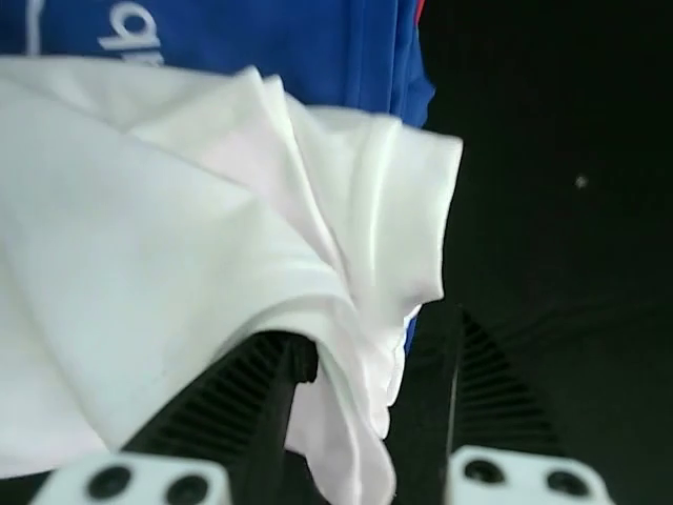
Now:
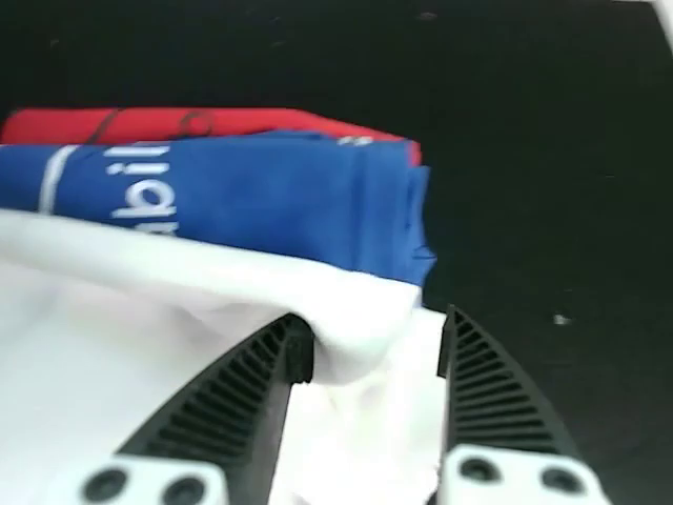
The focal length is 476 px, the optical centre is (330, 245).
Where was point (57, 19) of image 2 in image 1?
out of view
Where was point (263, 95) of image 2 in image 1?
out of view
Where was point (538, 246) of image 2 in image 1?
[572, 96]
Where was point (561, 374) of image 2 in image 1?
[579, 233]
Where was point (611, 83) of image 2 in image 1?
out of view
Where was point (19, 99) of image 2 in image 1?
out of view
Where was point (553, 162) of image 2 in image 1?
out of view
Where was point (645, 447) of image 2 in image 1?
[660, 309]
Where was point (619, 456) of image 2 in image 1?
[632, 316]
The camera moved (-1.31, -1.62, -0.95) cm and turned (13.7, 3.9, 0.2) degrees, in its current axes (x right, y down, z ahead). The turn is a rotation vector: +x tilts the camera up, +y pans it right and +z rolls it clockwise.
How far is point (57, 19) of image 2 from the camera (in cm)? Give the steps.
Match in image 1: out of view, so can't triangulate
Depth ≈ 24.0 cm
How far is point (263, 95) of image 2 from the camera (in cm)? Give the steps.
Match in image 1: out of view, so can't triangulate
Depth ≈ 25.6 cm
